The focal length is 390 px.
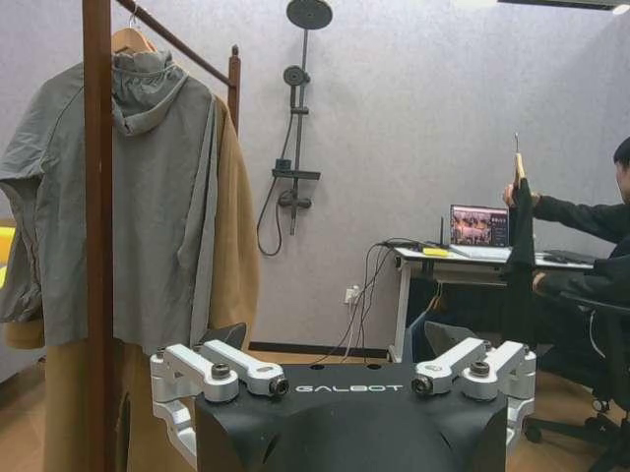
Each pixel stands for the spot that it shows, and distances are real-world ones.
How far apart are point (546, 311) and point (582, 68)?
1.68 meters

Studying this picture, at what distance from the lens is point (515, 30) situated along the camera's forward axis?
88.04 inches

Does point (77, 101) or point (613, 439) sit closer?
point (77, 101)

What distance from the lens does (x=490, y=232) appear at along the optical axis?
2167mm

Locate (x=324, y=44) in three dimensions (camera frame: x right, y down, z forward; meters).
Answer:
(0.050, -1.129, 2.228)

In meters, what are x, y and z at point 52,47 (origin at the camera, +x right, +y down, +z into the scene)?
(-1.502, -1.099, 2.198)

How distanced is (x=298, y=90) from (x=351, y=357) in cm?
160.4

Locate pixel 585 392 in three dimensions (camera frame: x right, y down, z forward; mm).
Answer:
(1456, 828, 2066)

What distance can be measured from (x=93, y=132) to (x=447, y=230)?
2016mm

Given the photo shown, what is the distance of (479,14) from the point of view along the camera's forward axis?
2.22 metres

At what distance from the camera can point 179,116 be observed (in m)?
0.84

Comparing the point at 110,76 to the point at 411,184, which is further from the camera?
the point at 411,184

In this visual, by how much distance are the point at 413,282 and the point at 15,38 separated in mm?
2633

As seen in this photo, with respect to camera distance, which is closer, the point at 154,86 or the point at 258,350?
the point at 154,86

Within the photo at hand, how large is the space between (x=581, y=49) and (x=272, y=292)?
2334 millimetres

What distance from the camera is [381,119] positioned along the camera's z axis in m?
2.28

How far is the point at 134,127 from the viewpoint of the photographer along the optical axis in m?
0.82

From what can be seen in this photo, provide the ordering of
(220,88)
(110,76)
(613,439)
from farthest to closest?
(220,88), (613,439), (110,76)

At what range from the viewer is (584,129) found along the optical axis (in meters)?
2.31

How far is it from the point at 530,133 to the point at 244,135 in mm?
1703

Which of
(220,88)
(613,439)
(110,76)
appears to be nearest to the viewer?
(110,76)

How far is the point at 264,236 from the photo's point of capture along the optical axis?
2321 mm

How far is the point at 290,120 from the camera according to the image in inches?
89.14
